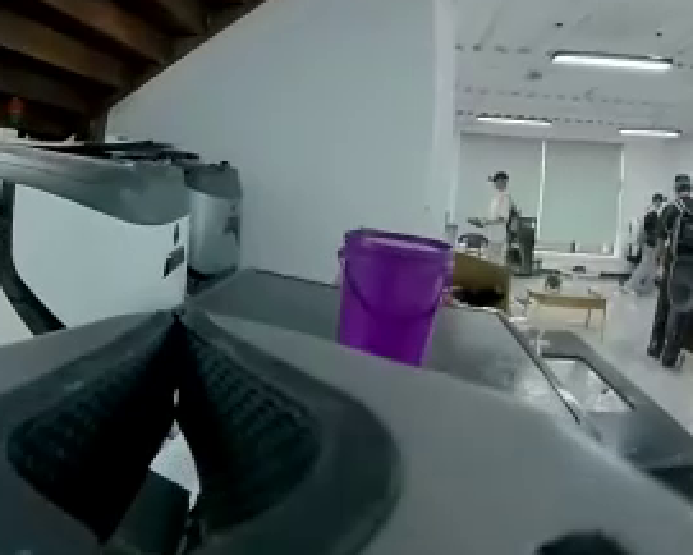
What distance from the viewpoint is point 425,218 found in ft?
6.338

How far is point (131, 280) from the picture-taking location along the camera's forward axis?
2.337ft

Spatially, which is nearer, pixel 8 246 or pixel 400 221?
pixel 8 246

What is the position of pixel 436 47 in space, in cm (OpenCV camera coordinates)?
(49.7, -102.9, 170.1)

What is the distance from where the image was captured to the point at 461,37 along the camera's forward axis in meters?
3.532

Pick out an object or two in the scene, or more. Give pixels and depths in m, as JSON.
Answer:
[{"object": "rounded white panel", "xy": [60, 241], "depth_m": 0.597}]

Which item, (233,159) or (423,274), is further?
(233,159)

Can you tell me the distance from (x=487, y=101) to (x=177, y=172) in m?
5.289

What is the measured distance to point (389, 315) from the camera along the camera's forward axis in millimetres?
601

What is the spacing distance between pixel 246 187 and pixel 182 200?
0.995m

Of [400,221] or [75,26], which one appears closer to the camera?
[75,26]

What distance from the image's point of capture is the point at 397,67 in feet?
5.644

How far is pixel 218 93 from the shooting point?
171.7cm

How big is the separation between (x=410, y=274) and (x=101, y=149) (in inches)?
27.54

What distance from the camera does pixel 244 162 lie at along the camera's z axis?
1829mm

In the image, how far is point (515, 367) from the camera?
66.5 centimetres

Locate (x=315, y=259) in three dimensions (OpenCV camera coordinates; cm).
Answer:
(-14.7, -8.5, 199.4)

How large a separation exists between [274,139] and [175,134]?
54.7 centimetres
